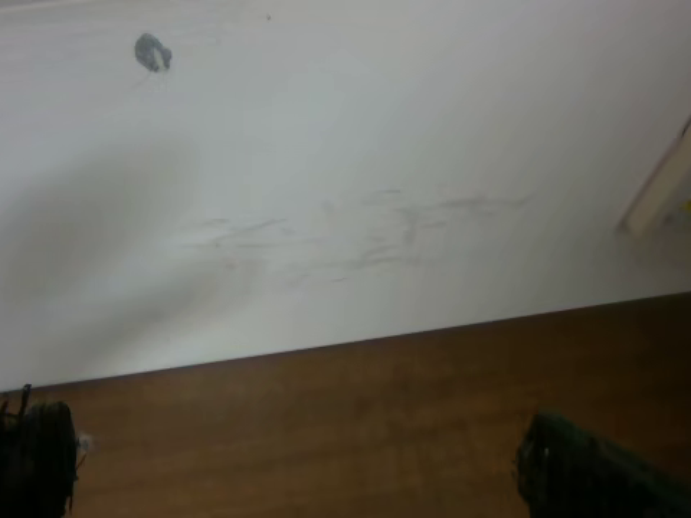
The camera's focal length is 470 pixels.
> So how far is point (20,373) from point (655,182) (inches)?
23.3
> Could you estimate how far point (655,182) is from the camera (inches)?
14.8
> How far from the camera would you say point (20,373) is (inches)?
17.3
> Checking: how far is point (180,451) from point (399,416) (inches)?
8.3
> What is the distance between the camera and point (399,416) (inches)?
17.9
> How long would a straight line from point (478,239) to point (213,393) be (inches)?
11.6
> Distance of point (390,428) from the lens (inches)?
17.6
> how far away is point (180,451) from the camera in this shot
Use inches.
16.8
